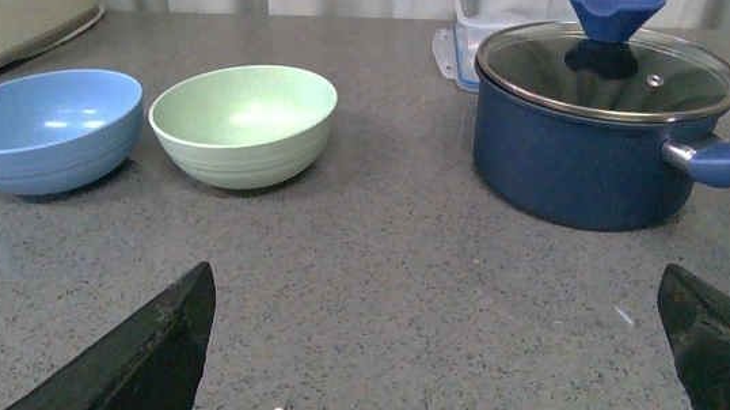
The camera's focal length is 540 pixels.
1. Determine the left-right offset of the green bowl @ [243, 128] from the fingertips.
left: 12 cm
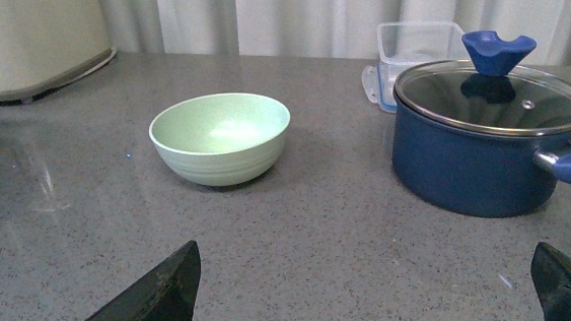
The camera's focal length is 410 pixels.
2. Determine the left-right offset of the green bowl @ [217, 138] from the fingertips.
left: 13 cm
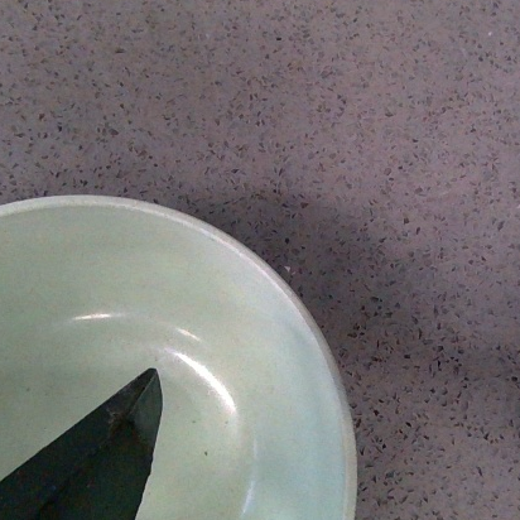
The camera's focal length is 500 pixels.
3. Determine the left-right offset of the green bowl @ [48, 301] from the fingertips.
left: 9 cm
